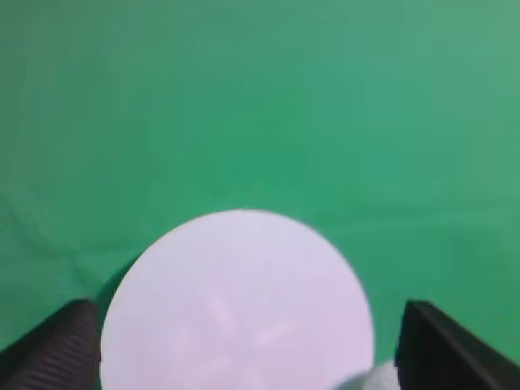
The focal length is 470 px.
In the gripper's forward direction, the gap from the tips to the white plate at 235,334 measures 7.0 centimetres.
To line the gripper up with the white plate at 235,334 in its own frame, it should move 0.6 centimetres to the left and 5.0 centimetres down.
